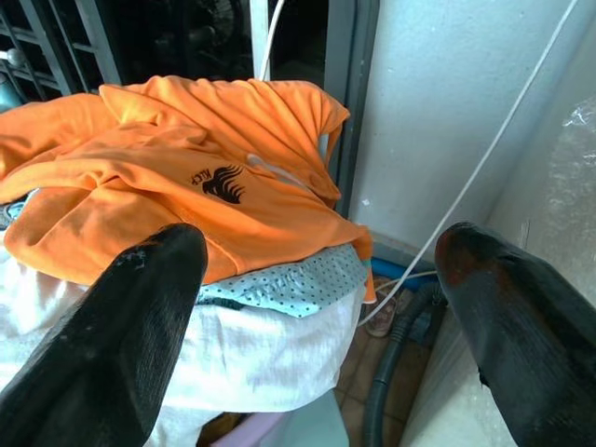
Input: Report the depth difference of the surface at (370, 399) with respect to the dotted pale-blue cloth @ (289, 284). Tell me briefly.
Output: Around 594 mm, I think.
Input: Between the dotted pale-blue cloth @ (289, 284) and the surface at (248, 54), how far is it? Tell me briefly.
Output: Estimated: 929 mm.
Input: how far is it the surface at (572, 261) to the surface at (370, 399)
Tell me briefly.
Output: Somewhere around 691 mm.
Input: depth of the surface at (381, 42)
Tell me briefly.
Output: 723 mm.
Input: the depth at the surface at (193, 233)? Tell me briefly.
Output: 101 mm, roughly.
